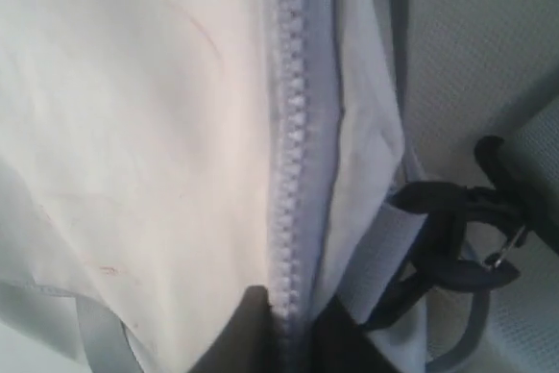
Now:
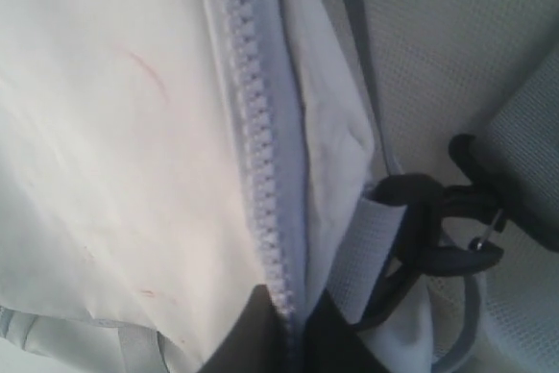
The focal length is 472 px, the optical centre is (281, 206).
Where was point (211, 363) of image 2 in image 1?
on the gripper
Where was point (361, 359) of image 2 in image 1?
on the gripper
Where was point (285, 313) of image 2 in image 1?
moved
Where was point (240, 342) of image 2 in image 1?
on the gripper
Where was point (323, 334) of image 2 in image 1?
on the gripper
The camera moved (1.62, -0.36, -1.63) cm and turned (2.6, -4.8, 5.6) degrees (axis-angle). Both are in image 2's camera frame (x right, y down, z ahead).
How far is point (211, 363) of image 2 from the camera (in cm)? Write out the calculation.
In image 1: it moves with the camera, so can't triangulate
Depth by eye ≈ 8.4 cm
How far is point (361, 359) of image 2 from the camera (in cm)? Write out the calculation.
In image 1: it moves with the camera, so can't triangulate
Depth by eye ≈ 8.5 cm
